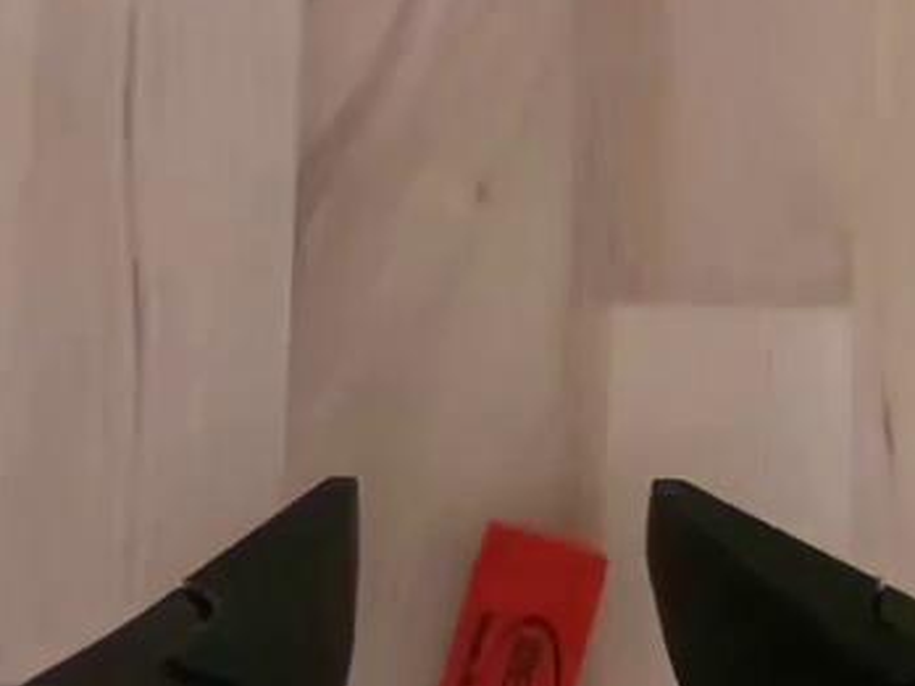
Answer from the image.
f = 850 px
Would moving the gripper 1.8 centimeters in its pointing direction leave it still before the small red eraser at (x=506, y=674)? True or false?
False.

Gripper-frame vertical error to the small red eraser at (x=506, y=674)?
3.3 centimeters down.

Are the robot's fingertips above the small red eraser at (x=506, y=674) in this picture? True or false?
True.

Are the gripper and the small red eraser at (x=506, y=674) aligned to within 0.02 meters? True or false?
False.

